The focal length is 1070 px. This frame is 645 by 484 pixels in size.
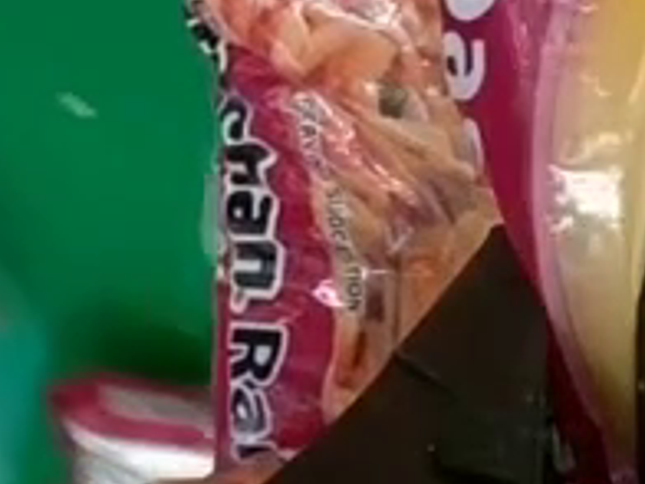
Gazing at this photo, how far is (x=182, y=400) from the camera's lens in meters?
0.380

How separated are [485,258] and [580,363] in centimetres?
1.5

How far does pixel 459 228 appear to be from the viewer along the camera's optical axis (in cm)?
10.8

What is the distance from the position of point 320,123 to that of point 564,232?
0.116 feet

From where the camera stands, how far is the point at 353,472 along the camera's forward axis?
2.46 inches

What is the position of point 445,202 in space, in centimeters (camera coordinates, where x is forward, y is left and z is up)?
(10.8, -1.3, 0.4)

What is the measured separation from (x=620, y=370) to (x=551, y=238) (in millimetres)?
12

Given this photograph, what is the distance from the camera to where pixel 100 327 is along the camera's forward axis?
36.8 centimetres

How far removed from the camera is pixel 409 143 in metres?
0.107

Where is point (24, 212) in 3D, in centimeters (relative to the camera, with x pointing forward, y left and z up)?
(33.1, 8.6, 1.0)

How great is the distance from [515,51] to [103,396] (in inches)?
12.29

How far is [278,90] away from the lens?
0.111 m

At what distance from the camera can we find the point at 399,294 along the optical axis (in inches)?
4.46

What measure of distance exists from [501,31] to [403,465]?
0.037m

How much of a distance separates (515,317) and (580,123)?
0.053 feet

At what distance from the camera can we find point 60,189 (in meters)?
0.320

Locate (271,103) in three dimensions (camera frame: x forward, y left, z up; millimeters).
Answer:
(112, 5, 15)

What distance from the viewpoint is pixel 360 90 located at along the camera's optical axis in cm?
10.7
